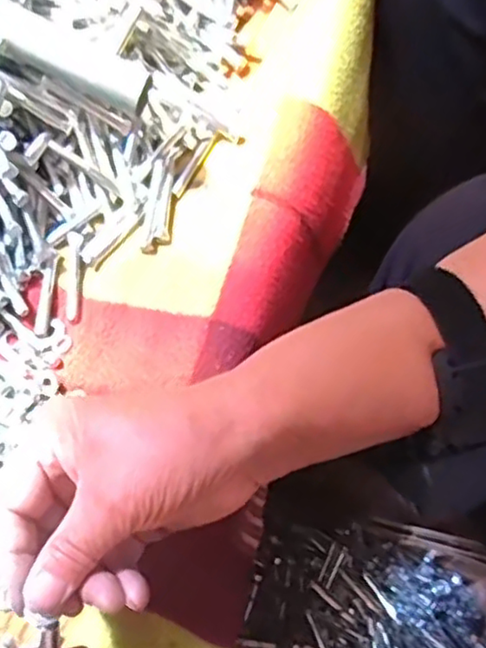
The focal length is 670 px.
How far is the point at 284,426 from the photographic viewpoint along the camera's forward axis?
27.0 cm

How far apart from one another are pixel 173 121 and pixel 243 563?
0.287 meters

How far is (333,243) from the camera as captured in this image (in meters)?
0.489

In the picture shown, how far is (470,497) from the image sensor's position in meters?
0.320

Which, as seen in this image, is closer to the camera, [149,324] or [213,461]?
[213,461]

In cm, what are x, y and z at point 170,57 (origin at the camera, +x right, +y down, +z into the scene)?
(-5.1, -17.6, 49.7)

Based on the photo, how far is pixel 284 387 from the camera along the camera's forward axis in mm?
271

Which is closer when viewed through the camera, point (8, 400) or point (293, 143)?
point (8, 400)

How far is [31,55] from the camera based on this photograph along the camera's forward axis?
0.408 metres

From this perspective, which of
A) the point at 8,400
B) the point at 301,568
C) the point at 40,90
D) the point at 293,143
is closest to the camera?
the point at 8,400

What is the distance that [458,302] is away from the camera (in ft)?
0.990

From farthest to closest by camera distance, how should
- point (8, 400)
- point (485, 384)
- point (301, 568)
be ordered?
point (301, 568) > point (8, 400) > point (485, 384)

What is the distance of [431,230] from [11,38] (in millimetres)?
264

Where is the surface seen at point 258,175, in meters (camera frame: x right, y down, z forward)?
(0.009, -0.091, 0.454)

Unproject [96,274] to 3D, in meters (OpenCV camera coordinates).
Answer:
(-0.091, -0.029, 0.422)

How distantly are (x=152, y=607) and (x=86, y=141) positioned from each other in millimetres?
288

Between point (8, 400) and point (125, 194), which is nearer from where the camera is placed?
point (8, 400)

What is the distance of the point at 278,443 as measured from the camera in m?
0.273

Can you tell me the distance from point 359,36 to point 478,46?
88 millimetres

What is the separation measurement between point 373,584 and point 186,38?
469mm

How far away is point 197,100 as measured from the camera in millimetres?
485

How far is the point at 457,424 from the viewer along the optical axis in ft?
1.001

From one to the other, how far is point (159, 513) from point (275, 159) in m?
0.278
